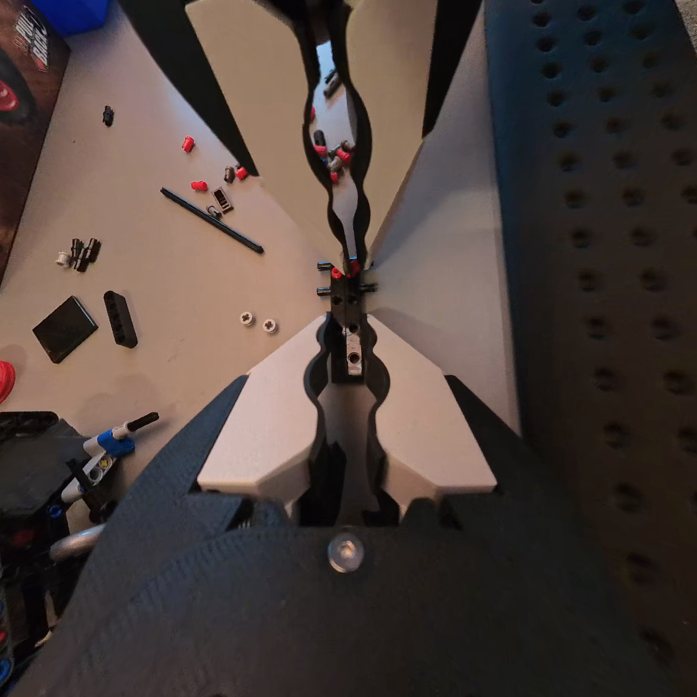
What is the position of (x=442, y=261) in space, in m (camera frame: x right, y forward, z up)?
(0.053, 0.163, 0.049)

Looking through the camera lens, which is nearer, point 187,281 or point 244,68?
point 244,68

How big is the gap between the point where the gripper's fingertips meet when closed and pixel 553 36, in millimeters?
204

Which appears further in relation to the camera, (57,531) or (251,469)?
(57,531)

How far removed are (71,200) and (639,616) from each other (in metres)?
0.38

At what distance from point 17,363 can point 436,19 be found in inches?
10.77

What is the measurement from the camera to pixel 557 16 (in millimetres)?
173

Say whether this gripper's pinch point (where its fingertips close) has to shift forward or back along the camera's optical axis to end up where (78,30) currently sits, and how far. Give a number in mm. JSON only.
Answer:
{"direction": "forward", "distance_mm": 127}

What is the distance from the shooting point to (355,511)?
5.30 inches

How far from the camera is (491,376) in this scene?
0.468 feet

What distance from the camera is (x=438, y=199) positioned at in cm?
17.5

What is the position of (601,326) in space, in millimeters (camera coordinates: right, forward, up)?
(107, 123, 9)

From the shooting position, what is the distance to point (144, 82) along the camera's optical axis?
0.25m

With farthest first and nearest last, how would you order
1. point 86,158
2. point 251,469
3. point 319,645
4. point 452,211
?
1. point 86,158
2. point 452,211
3. point 251,469
4. point 319,645

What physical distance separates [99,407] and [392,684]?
198 mm

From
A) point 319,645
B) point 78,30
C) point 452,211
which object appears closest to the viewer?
point 319,645

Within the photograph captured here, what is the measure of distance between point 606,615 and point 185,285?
214mm

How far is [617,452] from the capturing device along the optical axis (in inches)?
4.33

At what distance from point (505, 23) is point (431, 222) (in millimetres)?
140

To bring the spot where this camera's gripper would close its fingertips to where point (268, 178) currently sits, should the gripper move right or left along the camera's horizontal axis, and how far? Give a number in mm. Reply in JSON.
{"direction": "left", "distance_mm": 29}

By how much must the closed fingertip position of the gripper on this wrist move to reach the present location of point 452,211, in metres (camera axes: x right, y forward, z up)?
(0.061, 0.019, 0.065)

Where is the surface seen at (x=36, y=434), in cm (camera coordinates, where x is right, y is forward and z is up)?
(-14.0, 13.1, -3.9)

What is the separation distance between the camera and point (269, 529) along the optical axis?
0.05 metres

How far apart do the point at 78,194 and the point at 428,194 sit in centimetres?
25.6

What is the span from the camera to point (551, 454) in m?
0.12

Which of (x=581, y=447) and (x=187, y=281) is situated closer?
(x=581, y=447)

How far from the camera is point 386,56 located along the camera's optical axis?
83mm
